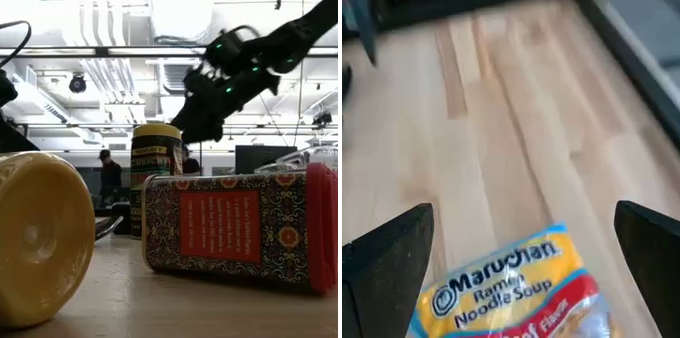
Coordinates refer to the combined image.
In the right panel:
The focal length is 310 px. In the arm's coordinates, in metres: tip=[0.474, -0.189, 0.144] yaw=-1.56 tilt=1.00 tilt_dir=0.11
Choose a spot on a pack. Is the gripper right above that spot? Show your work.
Pack: at (506, 290)
Spot straight below the gripper: (543, 297)
Gap right in the picture ≈ -0.024 m
Gap up in the picture ≈ 0.004 m
Picture right, in the arm's axes = (cos(yaw), sin(yaw)) = (cos(-1.56), sin(-1.56)) = (0.011, -1.000)
Picture up, in the arm's axes = (-sin(yaw), cos(yaw)) = (1.000, 0.011)
Move = gap right × picture right + gap up × picture up = -0.024 × (0.011, -1.000) + 0.004 × (1.000, 0.011) = (0.004, 0.024) m
New position = tip + move = (0.474, -0.189) + (0.004, 0.024) = (0.478, -0.165) m
Length of the move = √(0.004² + 0.024²) = 0.024 m
Lined up (within 0.02 m)? 0.024 ≥ 0.02, so no
